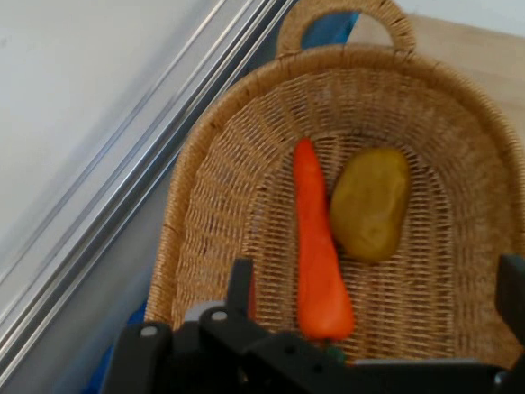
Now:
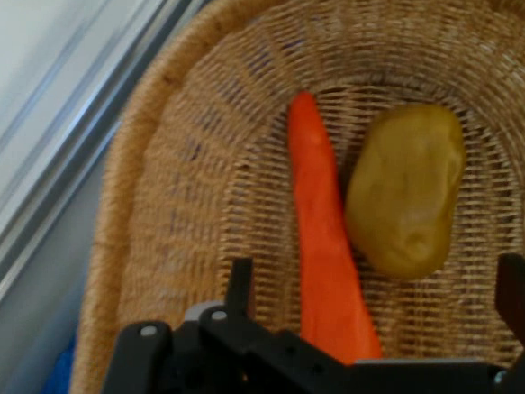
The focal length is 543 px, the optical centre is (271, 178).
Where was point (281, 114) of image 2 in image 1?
[289, 154]
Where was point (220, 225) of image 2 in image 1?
[244, 228]
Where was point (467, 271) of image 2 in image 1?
[415, 262]
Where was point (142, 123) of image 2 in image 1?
[196, 152]
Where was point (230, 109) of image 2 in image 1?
[254, 149]
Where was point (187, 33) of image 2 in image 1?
[227, 96]
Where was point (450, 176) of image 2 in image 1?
[397, 191]
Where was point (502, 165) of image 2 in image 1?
[441, 192]
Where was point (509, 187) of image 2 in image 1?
[445, 206]
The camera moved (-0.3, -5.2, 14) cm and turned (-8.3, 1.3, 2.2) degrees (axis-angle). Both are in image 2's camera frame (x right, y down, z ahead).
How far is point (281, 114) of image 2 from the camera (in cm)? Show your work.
Same point in image 1: (289, 154)
Lens distortion: small
With the camera's turn undone = (289, 154) rotated by (8.3, -1.3, -2.2) degrees = (274, 74)
Parallax in y = 74 - 114 = -40 px
Pixels from centre = 74 - 178 = -104 px
Depth = (focal length · move down - pixels from centre · move ahead) / parallax = (543 · (-5.2) - (-104) · 14) / (-40) = (-2823.6 - (-1456)) / (-40) = -1367.6 / (-40) = 34.2 cm
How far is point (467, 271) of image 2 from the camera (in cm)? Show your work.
Same point in image 1: (415, 262)
Lens distortion: small
With the camera's turn undone = (415, 262) rotated by (8.3, -1.3, -2.2) degrees = (402, 177)
Parallax in y = 177 - 271 = -94 px
Pixels from centre = 177 - 178 = -1 px
Depth = (focal length · move down - pixels from centre · move ahead) / parallax = (543 · (-5.2) - (-1) · 14) / (-94) = (-2823.6 - (-14)) / (-94) = -2809.6 / (-94) = 29.9 cm
